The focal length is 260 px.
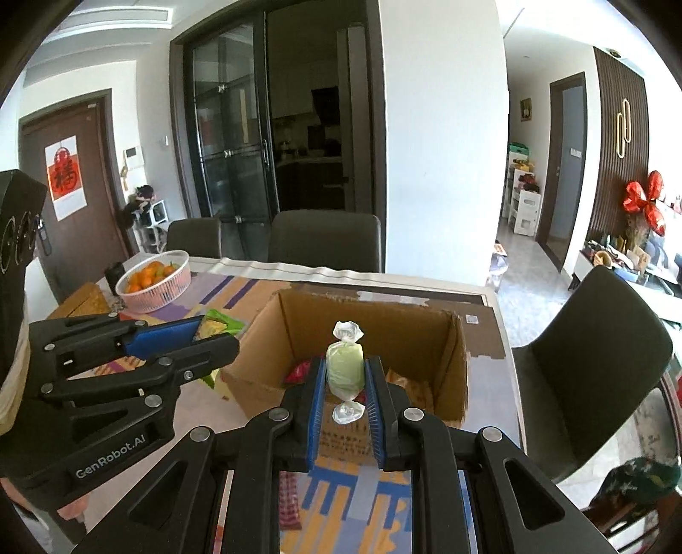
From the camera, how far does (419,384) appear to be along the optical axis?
13.77 inches

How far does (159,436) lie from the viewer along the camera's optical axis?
6.2 cm

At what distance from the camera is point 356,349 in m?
0.122

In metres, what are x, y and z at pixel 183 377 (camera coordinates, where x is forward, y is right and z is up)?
(0.095, -0.070, -0.037)

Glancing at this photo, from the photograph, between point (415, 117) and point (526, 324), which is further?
point (526, 324)

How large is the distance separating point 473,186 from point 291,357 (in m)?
1.190

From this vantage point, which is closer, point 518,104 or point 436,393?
point 436,393

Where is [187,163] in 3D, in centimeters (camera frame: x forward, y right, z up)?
(157.3, -121.2, 100.0)

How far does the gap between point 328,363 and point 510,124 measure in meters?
5.109

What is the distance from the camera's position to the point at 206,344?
0.118m

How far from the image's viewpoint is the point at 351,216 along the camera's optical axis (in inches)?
30.22

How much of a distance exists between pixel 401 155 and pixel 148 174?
2091 mm

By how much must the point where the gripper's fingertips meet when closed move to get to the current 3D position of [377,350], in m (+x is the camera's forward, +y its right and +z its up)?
(0.220, 0.043, -0.040)

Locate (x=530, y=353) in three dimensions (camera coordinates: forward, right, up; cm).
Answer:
(66.4, 58.6, -19.1)

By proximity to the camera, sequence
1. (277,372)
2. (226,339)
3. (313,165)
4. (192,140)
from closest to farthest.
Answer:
(226,339) → (277,372) → (192,140) → (313,165)

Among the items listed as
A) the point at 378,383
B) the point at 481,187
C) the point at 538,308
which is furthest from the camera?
the point at 538,308

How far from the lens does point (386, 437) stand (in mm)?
70

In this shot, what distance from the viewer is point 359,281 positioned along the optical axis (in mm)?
645

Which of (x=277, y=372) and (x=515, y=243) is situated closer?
(x=277, y=372)

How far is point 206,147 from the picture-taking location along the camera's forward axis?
153.5cm

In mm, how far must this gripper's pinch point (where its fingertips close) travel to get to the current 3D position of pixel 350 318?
202

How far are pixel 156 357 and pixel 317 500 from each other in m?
0.269

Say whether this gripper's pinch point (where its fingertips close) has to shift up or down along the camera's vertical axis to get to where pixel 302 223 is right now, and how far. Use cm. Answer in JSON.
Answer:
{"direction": "up", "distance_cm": 26.0}

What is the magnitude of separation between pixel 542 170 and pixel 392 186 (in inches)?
106.80

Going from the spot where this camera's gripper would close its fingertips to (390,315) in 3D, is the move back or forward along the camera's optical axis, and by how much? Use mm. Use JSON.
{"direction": "forward", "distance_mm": 183}

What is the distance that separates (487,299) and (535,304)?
1.619 meters

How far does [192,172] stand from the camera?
5.377 feet
